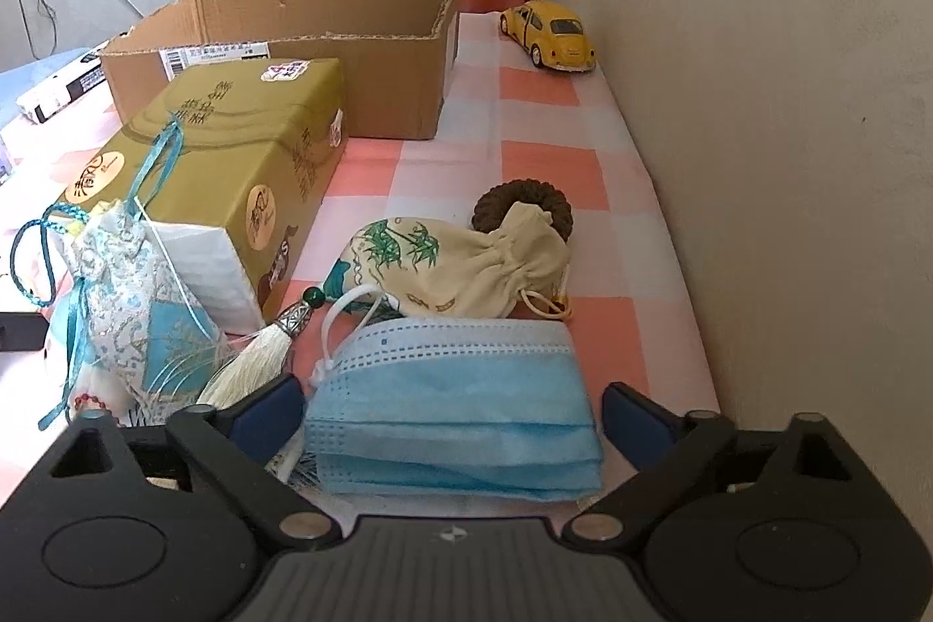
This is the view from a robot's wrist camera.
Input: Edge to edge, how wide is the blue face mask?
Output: 4.8 centimeters.
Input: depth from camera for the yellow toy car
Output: 34.4 centimeters.
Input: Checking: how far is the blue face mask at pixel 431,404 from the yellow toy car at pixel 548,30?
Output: 32.1 centimeters.
